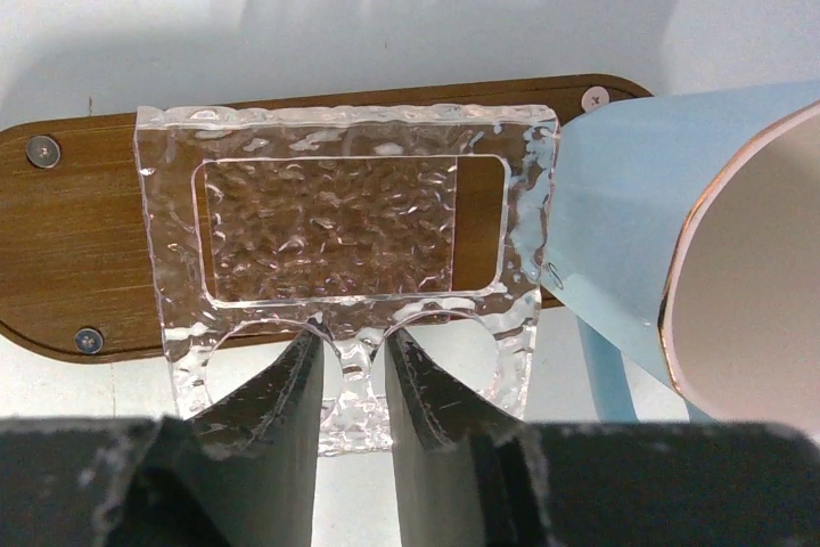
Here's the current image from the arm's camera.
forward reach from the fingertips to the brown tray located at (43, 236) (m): 0.051
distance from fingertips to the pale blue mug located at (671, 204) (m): 0.088
